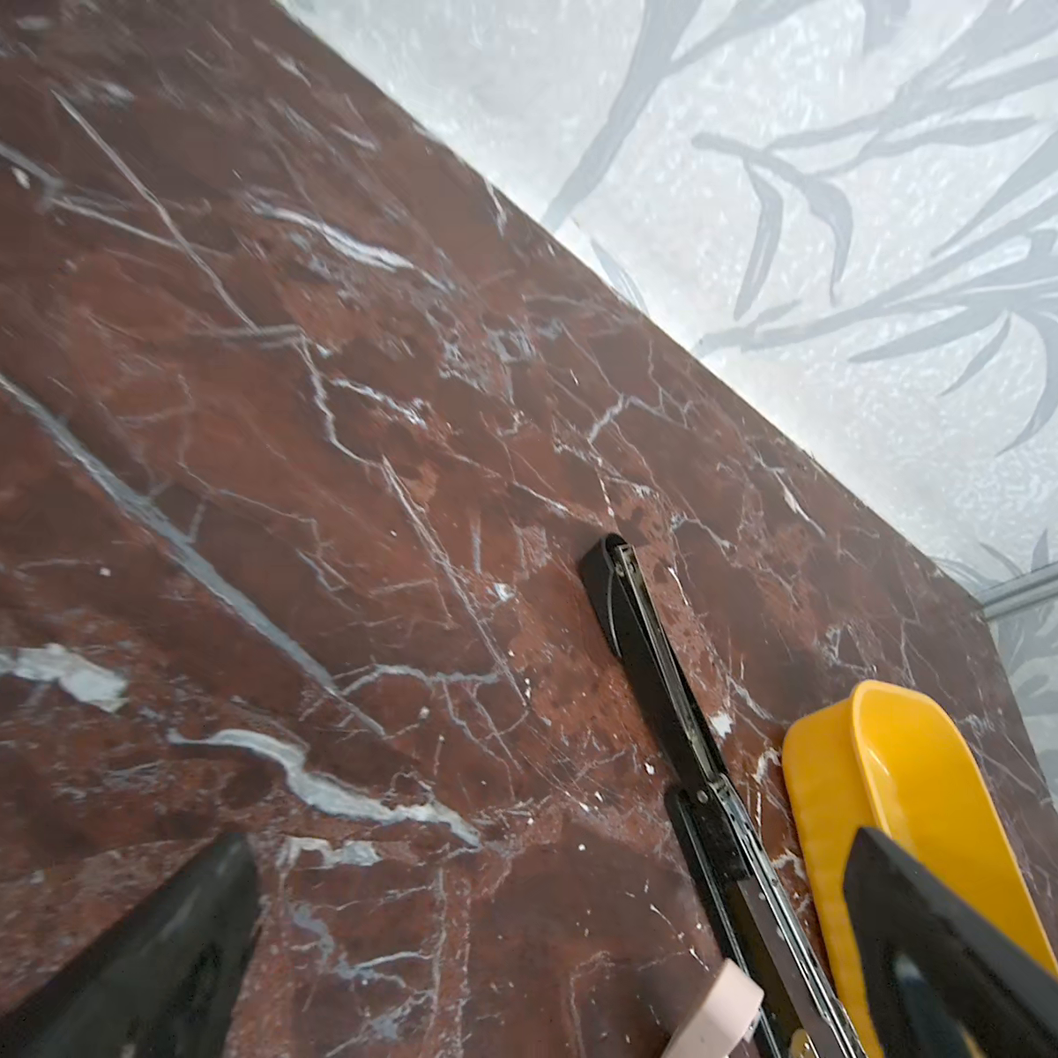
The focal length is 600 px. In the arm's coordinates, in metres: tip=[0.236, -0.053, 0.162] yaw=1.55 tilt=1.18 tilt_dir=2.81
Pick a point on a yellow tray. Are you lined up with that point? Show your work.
Yellow tray: pixel (854, 762)
Spot straight below the gripper: (259, 930)
Gap right in the image ≈ 0.297 m
Gap up in the image ≈ 0.081 m
Image right, in the arm's axes = (cos(yaw), sin(yaw)) = (cos(1.55), sin(1.55)) = (0.021, 1.000)
Image up, in the arm's axes = (-sin(yaw), cos(yaw)) = (-1.000, 0.021)
Move = gap right × image right + gap up × image up = 0.297 × (0.021, 1.000) + 0.081 × (-1.000, 0.021) = (-0.075, 0.299) m
Goal = tip + move = (0.236, -0.053) + (-0.075, 0.299) = (0.161, 0.246) m
Length of the move = √((-0.075)² + 0.299²) = 0.308 m
Lined up (within 0.02 m)? 0.308 ≥ 0.02, so no
